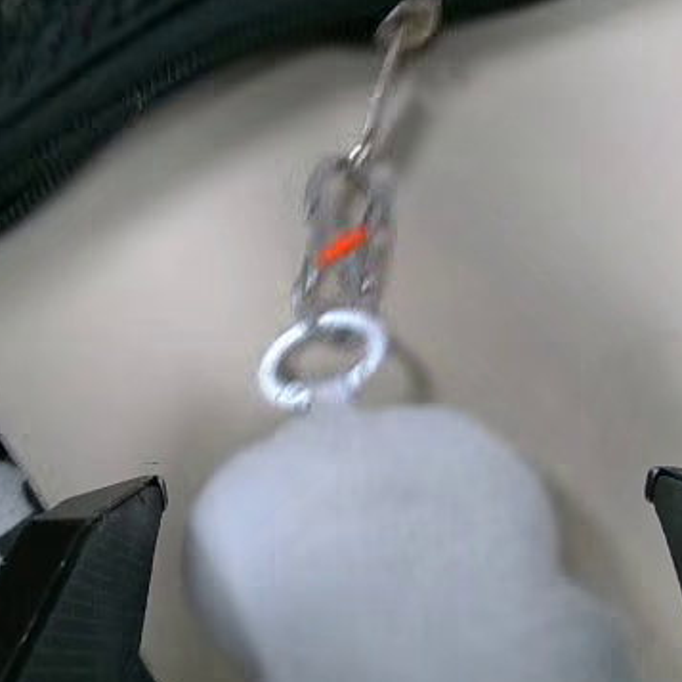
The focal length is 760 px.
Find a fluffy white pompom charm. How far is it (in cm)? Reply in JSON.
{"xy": [413, 625], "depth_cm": 8.9}
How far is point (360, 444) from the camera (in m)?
0.100
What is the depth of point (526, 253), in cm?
13.7
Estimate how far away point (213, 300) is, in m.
0.138
